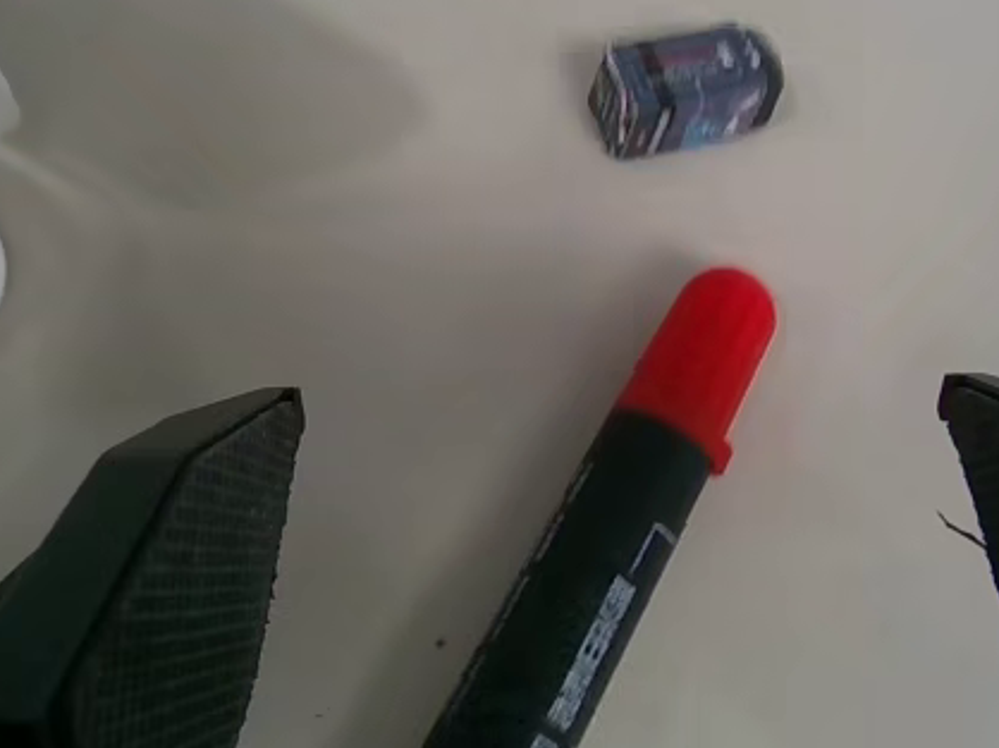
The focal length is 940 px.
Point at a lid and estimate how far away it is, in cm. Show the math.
Location: (696, 369)
Edge pixels: (656, 333), (751, 384)
Apparent size = sqrt((751 - 656)^2 + (384 - 333)^2) = 108 px
Physical size: about 1.8 cm
Depth = focal length * physical size / apparent size = 940 * 1.8 / 108 = 15.7 cm
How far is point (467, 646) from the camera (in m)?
0.144
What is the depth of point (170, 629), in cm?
6.8
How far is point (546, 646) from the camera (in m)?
0.136
